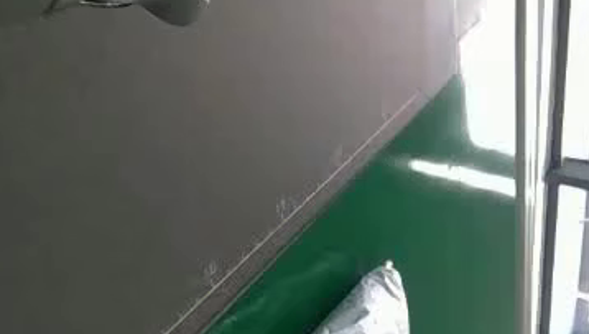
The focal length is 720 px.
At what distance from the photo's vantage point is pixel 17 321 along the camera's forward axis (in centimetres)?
21.7

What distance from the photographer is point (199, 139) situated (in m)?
0.269

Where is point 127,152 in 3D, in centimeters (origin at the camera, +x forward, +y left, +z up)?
(23.9, 5.6, 0.5)

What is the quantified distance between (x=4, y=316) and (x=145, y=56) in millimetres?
93

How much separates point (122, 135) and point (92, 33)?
0.118ft

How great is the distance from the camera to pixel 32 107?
205 millimetres

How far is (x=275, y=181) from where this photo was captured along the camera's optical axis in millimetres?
316

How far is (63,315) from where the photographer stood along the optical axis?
0.231m

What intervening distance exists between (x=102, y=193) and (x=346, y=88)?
0.506ft

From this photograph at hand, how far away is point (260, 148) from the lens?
30.2 centimetres

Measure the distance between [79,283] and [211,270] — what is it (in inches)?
2.65

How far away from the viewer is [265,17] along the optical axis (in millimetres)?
288

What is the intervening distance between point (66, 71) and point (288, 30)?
4.53 inches

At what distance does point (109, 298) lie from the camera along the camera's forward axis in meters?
0.246

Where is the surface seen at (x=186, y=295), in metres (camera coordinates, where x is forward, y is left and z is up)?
(0.280, 0.042, -0.050)

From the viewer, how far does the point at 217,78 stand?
0.270 meters

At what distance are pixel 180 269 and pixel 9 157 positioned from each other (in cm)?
9.0

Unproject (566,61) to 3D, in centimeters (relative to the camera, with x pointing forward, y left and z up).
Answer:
(308.1, -118.0, 45.7)
